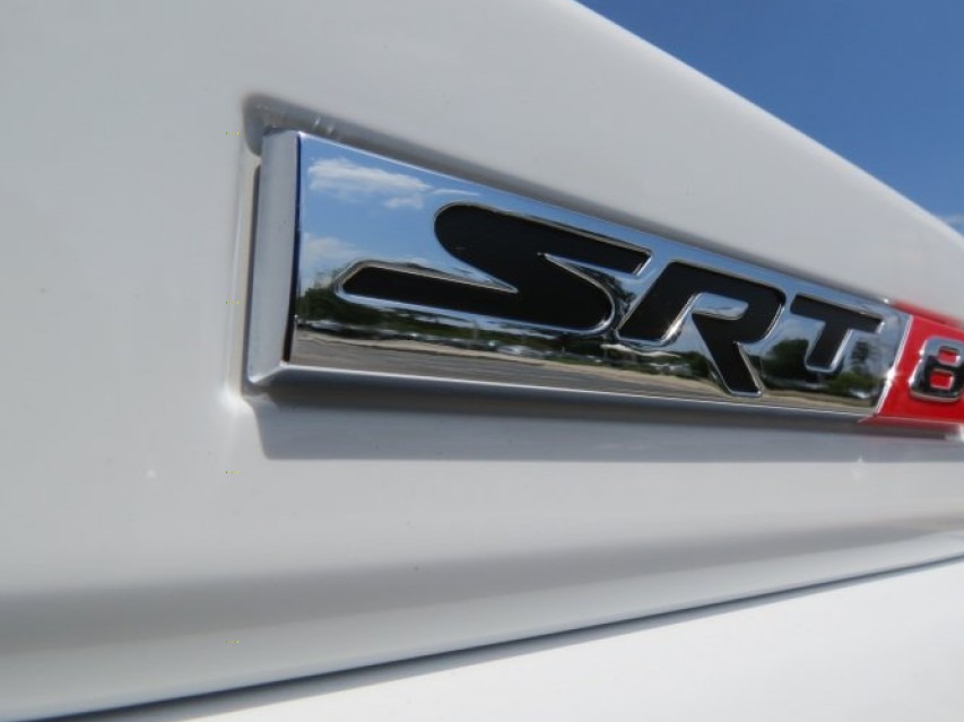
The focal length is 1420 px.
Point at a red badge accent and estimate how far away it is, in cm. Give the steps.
Pixel: (934, 379)
Edge pixels: (910, 426), (955, 327)
Size in the image = √((955 − 910)² + (426 − 327)²) = 109 px
Real size ≈ 2.4 cm
Depth = focal length × real size / size in the image = 1420 × 2.4 / 109 = 31.3 cm
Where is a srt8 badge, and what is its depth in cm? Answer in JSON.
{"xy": [566, 299], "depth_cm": 22.8}
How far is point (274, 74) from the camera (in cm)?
19.8
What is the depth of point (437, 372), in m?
0.209
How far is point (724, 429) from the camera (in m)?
0.254
